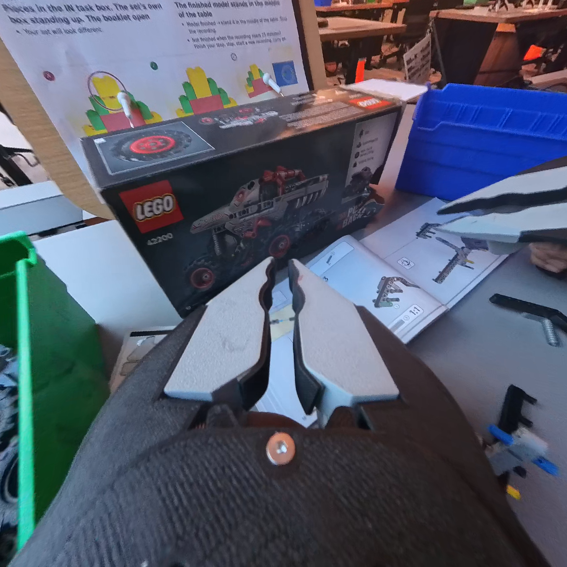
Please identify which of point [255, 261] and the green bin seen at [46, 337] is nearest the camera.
The green bin seen at [46, 337] sits closer.
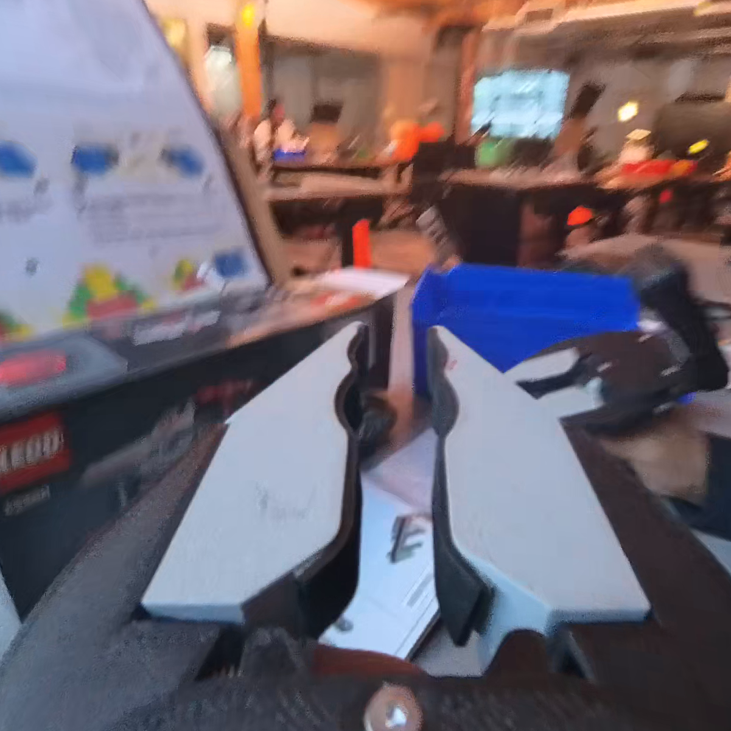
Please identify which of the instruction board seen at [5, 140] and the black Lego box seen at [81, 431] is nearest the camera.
The black Lego box sits closer.
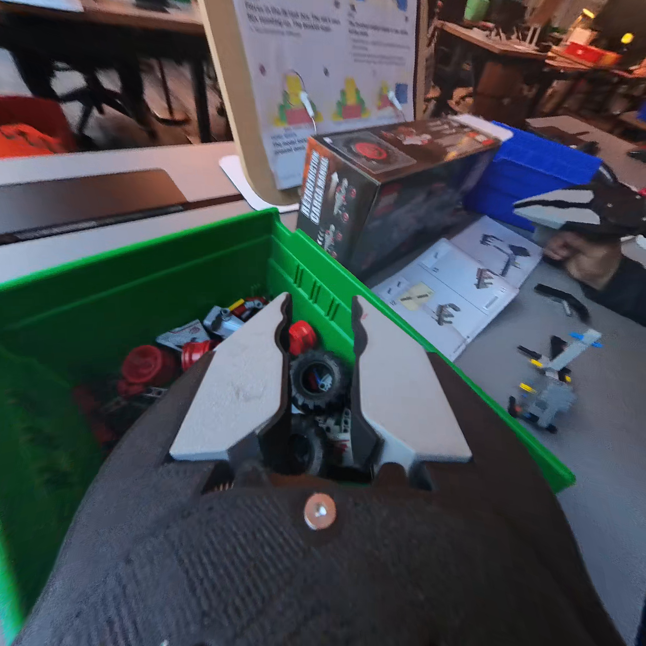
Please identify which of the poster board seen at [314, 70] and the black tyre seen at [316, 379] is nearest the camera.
The black tyre sits closer.
